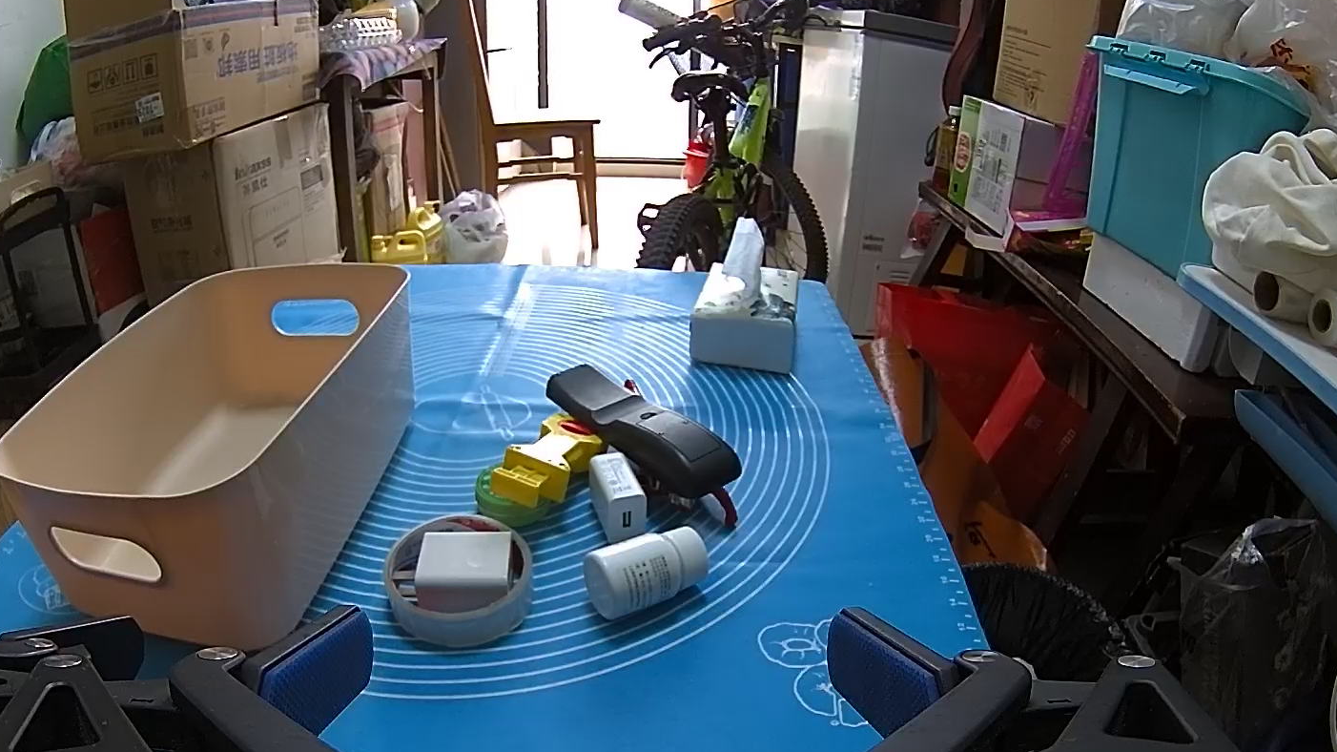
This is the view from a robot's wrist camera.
**Question:** Quick one: the small white adapter @ [620, 496] or the grey tape roll @ [465, 626], which is farther out from the camera? Reply in plain English.
**Answer:** It's the small white adapter.

**Question:** Quick one: the blue mat @ [663, 697] or the tissue box @ [746, 329], which is farther out from the camera? Reply in plain English.
**Answer:** It's the tissue box.

**Question:** Quick one: the bicycle @ [730, 162] or the white pill bottle @ [646, 573], which is farther out from the camera? Reply in plain English.
**Answer:** It's the bicycle.

**Question:** Grasp planning: width of the white pill bottle @ [646, 573]? Reply in plain English.
**Answer:** roughly 3.7 centimetres

**Question:** depth from camera for the green roll @ [493, 498]
Reply in plain English.
**Answer:** Close to 43.5 centimetres.

**Question:** what length is the white pill bottle @ [646, 573]
Reply in plain English.
**Answer:** Around 6.7 centimetres long.

**Question:** What is the direct line distance between the tissue box @ [746, 329] and the blue mat @ [663, 697]? Reply in plain English.
**Answer:** approx 36.0 centimetres

